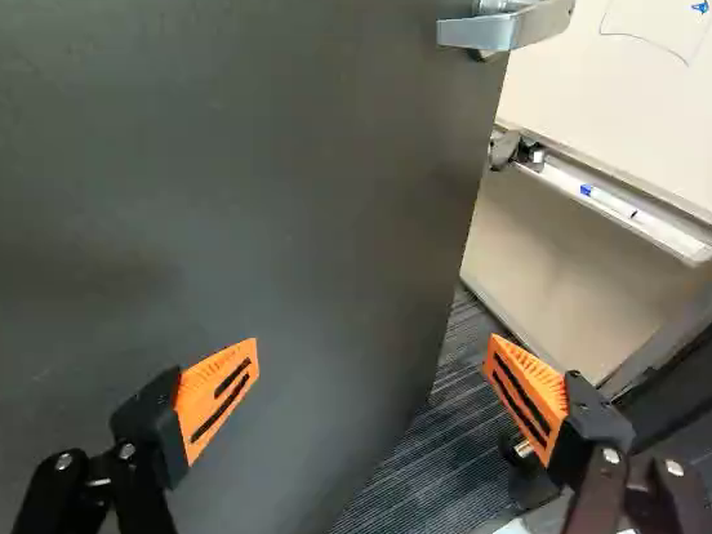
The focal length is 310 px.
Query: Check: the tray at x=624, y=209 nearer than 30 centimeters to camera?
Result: No
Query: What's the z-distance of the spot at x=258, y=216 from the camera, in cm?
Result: 20.4
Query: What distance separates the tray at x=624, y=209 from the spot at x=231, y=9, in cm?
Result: 75.1
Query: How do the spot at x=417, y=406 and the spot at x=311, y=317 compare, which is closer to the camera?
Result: spot at x=311, y=317
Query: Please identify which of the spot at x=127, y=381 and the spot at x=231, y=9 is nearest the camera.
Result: spot at x=231, y=9
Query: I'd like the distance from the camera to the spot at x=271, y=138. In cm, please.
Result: 18.8
